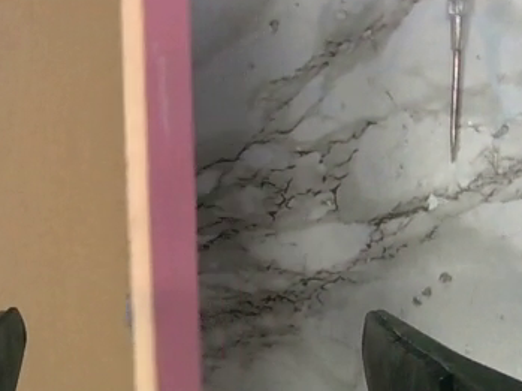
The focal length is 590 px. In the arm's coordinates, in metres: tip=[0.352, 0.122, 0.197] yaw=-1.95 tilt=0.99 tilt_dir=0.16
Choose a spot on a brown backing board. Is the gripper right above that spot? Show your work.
Brown backing board: pixel (24, 114)
Where the gripper would land: (429, 260)
Offset right in the picture: about -0.180 m
Offset up in the picture: about 0.079 m
Picture right, in the arm's axes = (cos(yaw), sin(yaw)) = (cos(-1.95), sin(-1.95)) = (-0.370, -0.929)
Picture up, in the arm's axes = (-sin(yaw), cos(yaw)) = (0.929, -0.370)
Move = offset right * picture right + offset up * picture up = -0.180 * (-0.370, -0.929) + 0.079 * (0.929, -0.370) = (0.140, 0.138) m
Goal = tip + move = (0.352, 0.122) + (0.140, 0.138) = (0.492, 0.260) m
Distance to move = sqrt(0.140^2 + 0.138^2) = 0.197 m
Lined up (within 0.02 m)? 0.197 >= 0.02, so no
